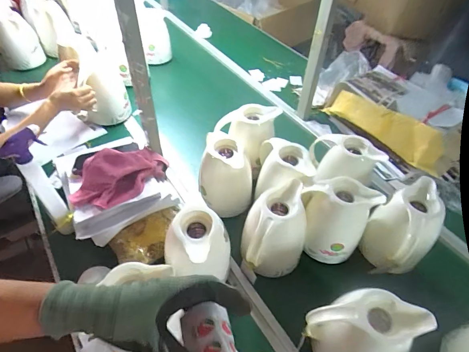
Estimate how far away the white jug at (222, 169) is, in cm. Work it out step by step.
Endpoints: (222, 132), (222, 218)
Real size ≈ 22.8 cm
Apparent size = 218 − 132 = 86 px
Focal length ≈ 310 px
Distance = focal length × real size / apparent size = 310 × 22.8 / 86 = 82.2 cm
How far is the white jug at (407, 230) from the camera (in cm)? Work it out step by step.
Endpoints: (442, 200), (370, 273)
Real size ≈ 23.2 cm
Apparent size = √((442 − 370)² + (273 − 200)²) = 103 px
Distance = focal length × real size / apparent size = 310 × 23.2 / 103 = 69.8 cm
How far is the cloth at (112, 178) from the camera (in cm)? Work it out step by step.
Endpoints: (70, 202), (167, 162)
Real size ≈ 24.7 cm
Apparent size = √((167 − 70)² + (202 − 162)²) = 105 px
Distance = focal length × real size / apparent size = 310 × 24.7 / 105 = 72.9 cm
